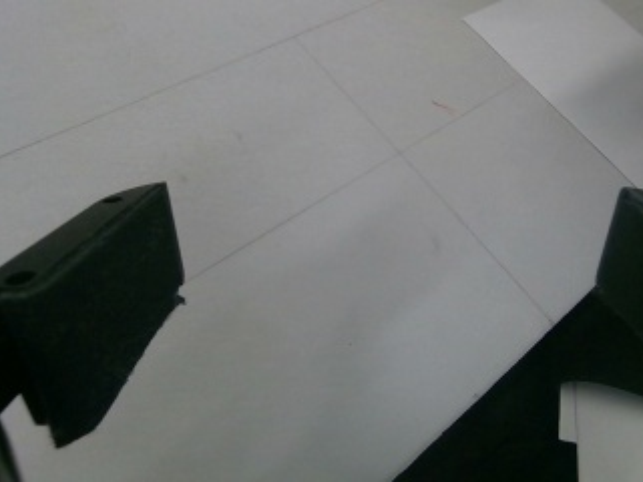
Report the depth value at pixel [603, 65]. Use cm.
Approx. 25.7cm.

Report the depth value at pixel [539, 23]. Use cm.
Approx. 26.8cm.

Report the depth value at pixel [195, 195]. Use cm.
Approx. 19.7cm.

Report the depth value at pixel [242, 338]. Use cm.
Approx. 17.3cm.

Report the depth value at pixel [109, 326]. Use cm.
Approx. 7.1cm.

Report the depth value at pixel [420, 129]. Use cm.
Approx. 22.4cm.

